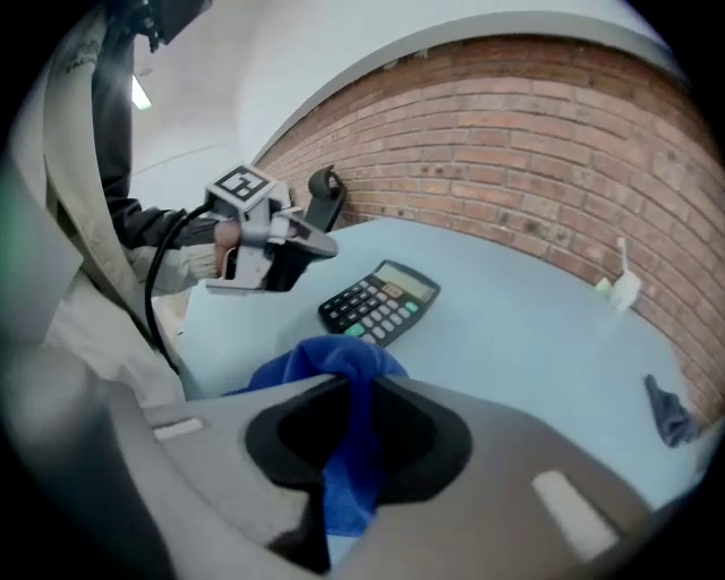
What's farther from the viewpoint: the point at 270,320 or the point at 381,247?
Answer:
The point at 381,247
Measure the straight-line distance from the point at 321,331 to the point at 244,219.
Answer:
About 17.5 cm
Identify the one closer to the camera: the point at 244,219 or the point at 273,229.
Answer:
The point at 244,219
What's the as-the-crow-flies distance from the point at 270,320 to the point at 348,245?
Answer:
About 31.6 cm
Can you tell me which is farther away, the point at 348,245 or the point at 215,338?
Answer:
The point at 348,245
